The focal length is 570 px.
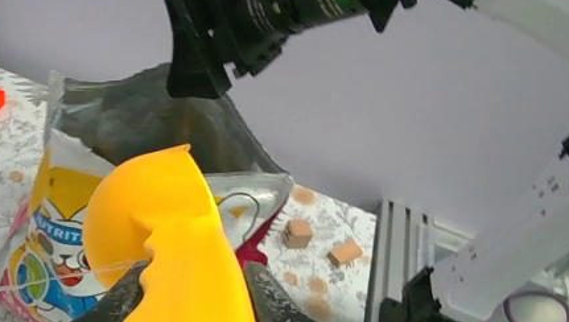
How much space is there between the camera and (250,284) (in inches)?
4.88

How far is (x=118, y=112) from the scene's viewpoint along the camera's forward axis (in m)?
0.519

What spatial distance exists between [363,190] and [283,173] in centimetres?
51.9

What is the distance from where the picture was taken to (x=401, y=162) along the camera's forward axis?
933mm

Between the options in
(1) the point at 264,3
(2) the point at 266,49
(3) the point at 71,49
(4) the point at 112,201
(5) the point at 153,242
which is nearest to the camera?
(5) the point at 153,242

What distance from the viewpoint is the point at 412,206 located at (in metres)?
0.976

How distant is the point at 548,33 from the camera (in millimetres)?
422

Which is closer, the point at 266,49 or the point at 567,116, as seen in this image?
the point at 266,49

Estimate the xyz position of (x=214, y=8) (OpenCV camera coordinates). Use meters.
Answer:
(-0.056, -0.118, 0.446)

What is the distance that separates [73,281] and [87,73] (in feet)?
1.798

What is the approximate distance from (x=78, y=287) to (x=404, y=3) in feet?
1.116

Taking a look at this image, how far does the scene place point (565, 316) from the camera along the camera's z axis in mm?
860

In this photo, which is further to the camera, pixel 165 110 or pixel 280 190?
pixel 165 110

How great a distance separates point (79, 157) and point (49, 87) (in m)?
0.095

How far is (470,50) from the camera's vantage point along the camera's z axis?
2.677 ft

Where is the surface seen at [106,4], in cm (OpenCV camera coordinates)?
(-27.4, -23.9, 85.6)

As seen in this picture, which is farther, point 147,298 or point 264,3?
point 264,3

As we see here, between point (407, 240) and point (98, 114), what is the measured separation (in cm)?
57.3

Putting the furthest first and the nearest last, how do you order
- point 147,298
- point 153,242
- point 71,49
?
point 71,49, point 153,242, point 147,298

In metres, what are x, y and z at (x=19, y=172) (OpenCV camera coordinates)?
(-0.373, 0.015, 0.757)

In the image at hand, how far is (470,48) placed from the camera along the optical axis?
81.4 centimetres

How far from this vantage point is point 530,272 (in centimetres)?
57.0

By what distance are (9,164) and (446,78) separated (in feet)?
2.060
